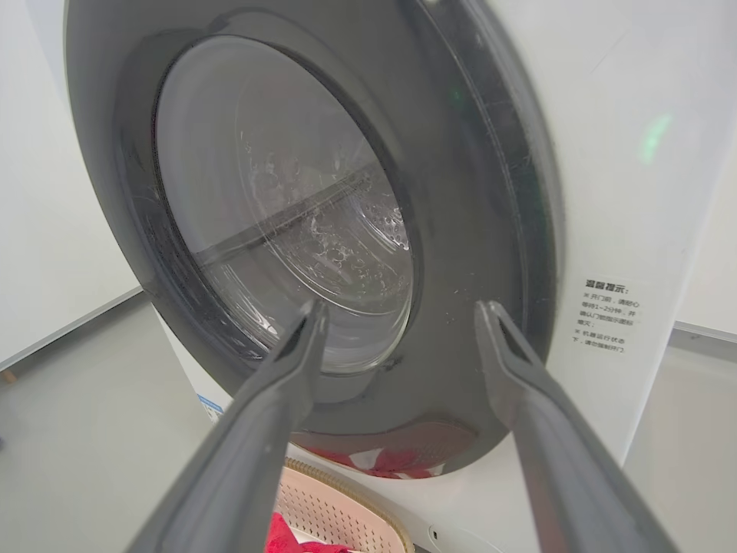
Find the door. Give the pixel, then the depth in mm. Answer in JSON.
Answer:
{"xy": [479, 230], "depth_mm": 177}

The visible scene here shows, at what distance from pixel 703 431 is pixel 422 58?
0.760 m

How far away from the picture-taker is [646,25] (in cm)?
14.2

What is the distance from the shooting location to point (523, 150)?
6.08 inches

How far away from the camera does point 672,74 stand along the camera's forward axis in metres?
0.144

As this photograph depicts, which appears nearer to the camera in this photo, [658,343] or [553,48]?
[553,48]

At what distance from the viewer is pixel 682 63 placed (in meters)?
0.140

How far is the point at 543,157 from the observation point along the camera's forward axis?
0.558 ft

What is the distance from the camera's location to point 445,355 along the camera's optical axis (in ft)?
0.742

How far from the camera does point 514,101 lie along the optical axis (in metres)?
0.153

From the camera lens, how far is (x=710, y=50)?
134mm

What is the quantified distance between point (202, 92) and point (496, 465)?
0.383 meters

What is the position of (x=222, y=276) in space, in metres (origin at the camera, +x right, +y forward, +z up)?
(-0.163, 0.428, 0.000)

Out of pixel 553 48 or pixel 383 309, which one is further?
pixel 383 309

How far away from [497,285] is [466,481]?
23.9cm

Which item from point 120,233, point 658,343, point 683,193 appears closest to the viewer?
point 683,193

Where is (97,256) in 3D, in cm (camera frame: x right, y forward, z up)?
(-69.5, 99.2, 5.2)

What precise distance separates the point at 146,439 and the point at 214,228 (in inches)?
20.94
